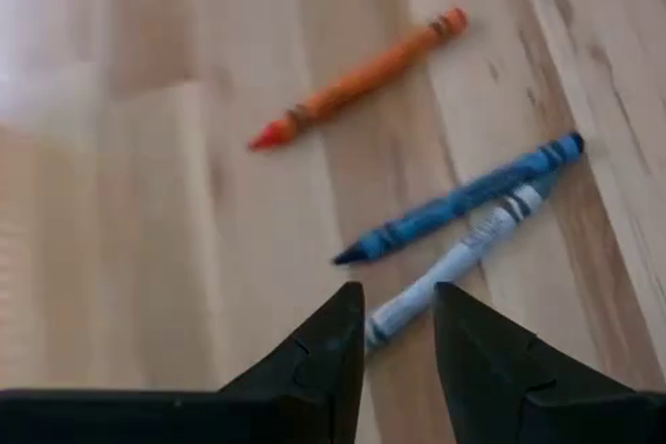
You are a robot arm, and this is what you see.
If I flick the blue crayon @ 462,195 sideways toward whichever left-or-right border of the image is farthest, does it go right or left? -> left
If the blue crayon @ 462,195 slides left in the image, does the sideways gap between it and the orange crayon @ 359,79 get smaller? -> yes
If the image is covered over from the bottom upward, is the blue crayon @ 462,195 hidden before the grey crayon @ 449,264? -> no
